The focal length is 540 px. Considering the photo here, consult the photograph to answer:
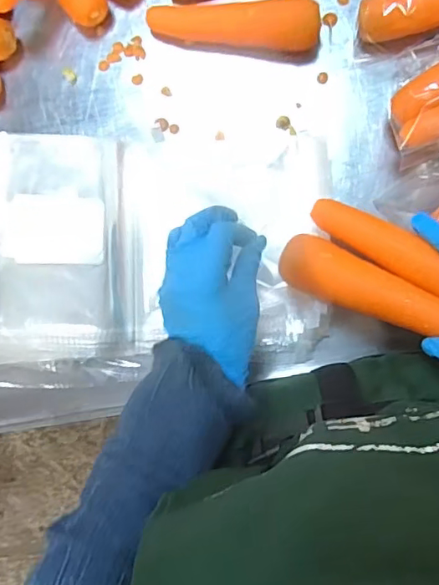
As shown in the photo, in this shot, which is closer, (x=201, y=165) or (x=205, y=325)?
(x=205, y=325)

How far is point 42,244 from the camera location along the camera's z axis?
0.505 metres

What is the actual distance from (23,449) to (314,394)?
1.291 meters

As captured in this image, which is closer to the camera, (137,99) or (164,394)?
(164,394)

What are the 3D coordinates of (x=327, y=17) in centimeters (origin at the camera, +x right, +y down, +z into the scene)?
(10.7, -27.3, 51.8)

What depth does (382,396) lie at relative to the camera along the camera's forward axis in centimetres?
40.4

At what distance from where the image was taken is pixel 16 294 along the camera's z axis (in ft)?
1.667

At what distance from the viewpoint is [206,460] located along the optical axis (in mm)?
385

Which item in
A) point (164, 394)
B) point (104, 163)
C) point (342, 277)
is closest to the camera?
point (164, 394)

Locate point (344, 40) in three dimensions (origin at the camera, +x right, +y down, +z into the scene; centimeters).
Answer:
(12.4, -24.9, 51.3)

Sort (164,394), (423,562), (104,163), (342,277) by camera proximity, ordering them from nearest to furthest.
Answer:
(423,562), (164,394), (342,277), (104,163)

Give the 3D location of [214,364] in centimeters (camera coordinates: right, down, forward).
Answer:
(-0.3, 5.2, 39.1)

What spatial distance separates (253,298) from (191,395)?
91 millimetres

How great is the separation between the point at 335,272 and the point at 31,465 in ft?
4.408

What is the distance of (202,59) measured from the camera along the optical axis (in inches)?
21.18

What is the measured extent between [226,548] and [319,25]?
0.471m

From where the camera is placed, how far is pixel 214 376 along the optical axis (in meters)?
0.389

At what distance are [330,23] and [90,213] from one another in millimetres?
300

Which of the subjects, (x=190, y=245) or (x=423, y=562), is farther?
(x=190, y=245)

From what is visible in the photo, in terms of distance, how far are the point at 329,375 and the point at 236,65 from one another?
0.323m

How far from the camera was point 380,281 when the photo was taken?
1.393 feet

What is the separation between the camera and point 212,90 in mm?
538

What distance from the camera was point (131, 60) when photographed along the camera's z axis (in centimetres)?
54.5
